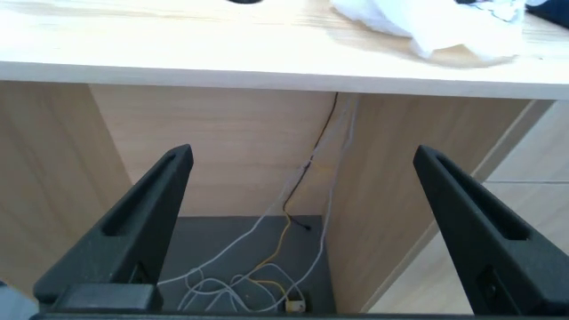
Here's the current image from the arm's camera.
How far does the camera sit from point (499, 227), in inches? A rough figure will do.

4 inches

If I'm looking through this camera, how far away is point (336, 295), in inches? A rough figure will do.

39 inches

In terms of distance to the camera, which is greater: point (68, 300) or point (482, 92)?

point (482, 92)

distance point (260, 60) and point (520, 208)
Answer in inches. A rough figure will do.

20 inches

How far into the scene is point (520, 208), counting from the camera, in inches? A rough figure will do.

20 inches

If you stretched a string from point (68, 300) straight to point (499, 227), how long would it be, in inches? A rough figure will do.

5 inches

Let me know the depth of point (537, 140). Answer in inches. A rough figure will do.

14 inches

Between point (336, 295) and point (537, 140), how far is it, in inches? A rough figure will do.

31 inches

